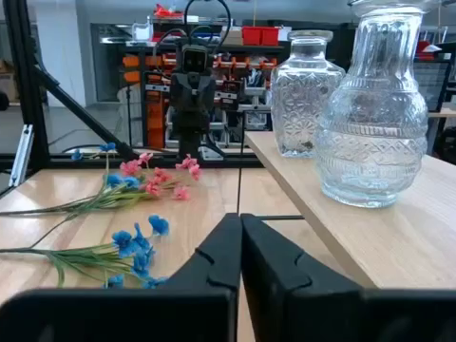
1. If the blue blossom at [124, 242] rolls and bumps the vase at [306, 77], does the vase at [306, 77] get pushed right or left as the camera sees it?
right
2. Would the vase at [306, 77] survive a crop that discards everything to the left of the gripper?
yes
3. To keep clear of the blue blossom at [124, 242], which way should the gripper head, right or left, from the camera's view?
right
